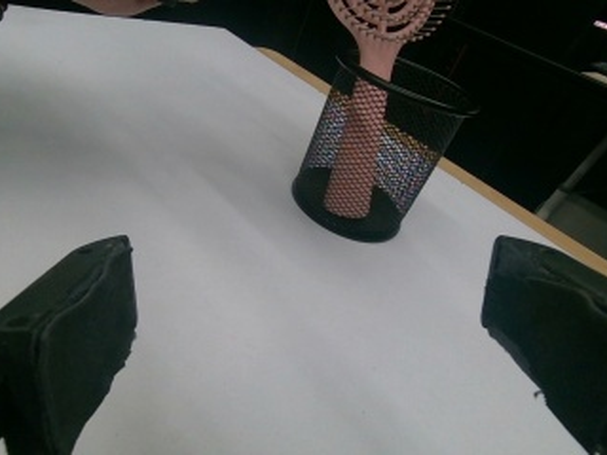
Out of the point at x=355, y=311 and the point at x=97, y=135, which is closer in? The point at x=355, y=311.
Out of the point at x=116, y=203 and the point at x=107, y=139, which is closer in? The point at x=116, y=203.
Out of the point at x=344, y=273 and the point at x=556, y=143, which is closer in? The point at x=344, y=273.
